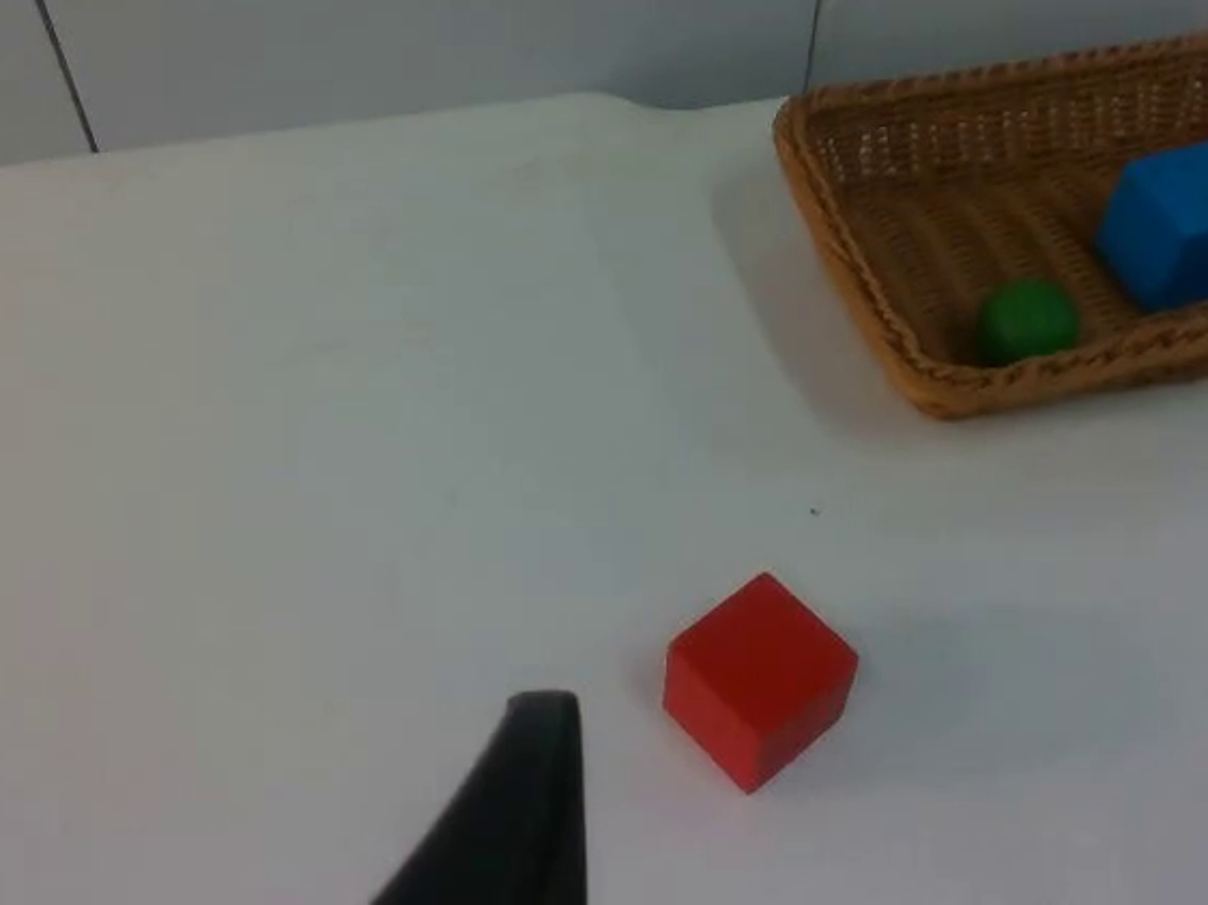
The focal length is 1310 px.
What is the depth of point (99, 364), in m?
0.602
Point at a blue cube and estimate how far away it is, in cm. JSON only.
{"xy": [1183, 233], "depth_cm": 57.7}
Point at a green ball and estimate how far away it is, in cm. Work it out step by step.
Location: (1026, 319)
Edge pixels: (977, 331), (1073, 307)
Size in the image = sqrt((1073 - 977)^2 + (331 - 307)^2) = 99 px
Real size ≈ 4.1 cm
Distance from the camera = focal length * real size / size in the image = 1310 * 4.1 / 99 = 54.3 cm
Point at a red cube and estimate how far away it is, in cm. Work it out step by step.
Location: (759, 673)
Edge pixels: (695, 737), (818, 620)
Size in the image = sqrt((818 - 695)^2 + (737 - 620)^2) = 170 px
Real size ≈ 6.2 cm
Distance from the camera = focal length * real size / size in the image = 1310 * 6.2 / 170 = 47.8 cm
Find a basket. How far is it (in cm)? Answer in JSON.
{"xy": [948, 185], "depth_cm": 66.9}
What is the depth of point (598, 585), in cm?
53.2
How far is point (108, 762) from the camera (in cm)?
47.9
